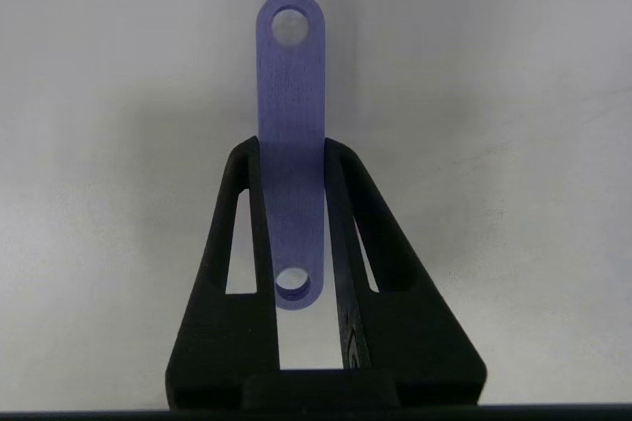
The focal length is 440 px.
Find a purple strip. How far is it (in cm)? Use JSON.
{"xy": [290, 87], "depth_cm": 11.4}
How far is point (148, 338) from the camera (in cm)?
14.9
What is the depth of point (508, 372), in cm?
14.7
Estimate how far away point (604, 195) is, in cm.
13.6
